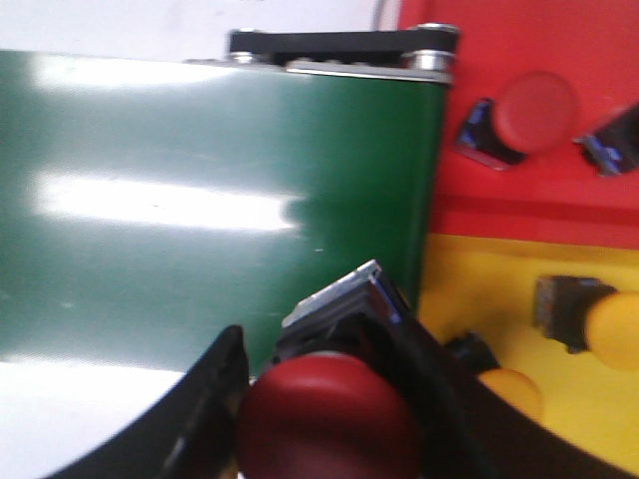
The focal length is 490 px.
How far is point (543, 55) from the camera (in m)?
0.30
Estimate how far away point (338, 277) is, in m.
0.24
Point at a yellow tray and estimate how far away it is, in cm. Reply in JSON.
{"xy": [500, 299], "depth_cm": 30.4}
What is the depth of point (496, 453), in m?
0.07
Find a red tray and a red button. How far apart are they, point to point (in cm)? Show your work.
Red tray: at (518, 199), depth: about 30.1 cm
Red button: at (324, 419), depth: about 8.4 cm
Gap across the image: about 13.0 cm
Depth gap = 30.1 - 8.4 = 21.7 cm
Straight-line distance = sqrt(gap across the image^2 + depth gap^2) = sqrt(13.0^2 + 21.7^2) = 25.3 cm
